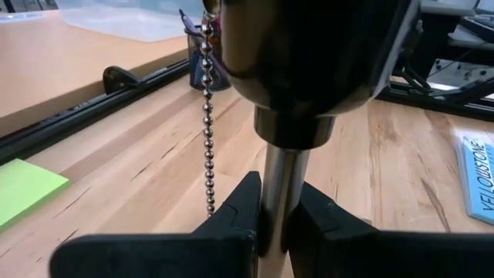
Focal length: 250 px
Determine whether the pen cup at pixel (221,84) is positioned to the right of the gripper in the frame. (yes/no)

no

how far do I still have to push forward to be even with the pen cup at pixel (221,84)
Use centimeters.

It's 28.2 centimeters.

